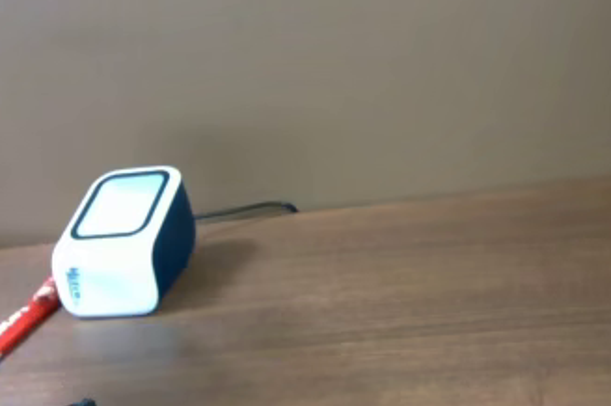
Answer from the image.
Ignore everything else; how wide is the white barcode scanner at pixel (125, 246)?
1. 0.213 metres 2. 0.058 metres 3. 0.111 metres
3

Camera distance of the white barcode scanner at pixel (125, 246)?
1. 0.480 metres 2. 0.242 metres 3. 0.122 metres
1

